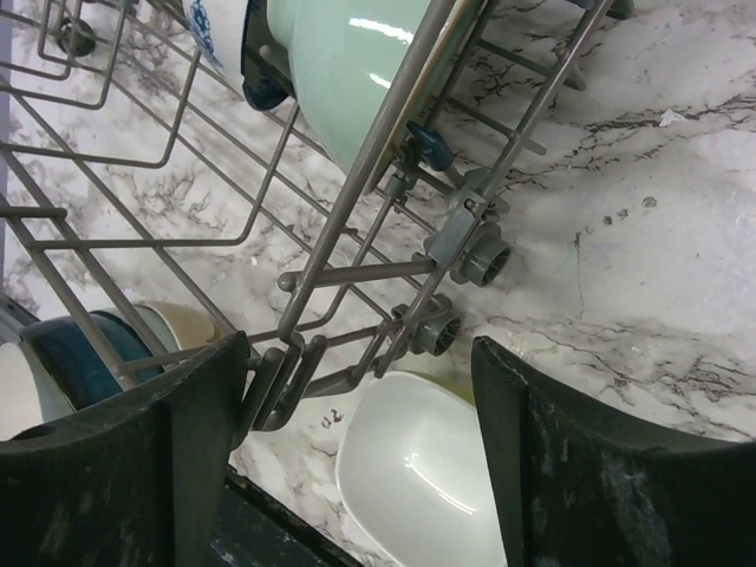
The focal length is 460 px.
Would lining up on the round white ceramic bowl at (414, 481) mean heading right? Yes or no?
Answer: yes
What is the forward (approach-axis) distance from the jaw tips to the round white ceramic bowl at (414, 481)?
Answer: about 11mm
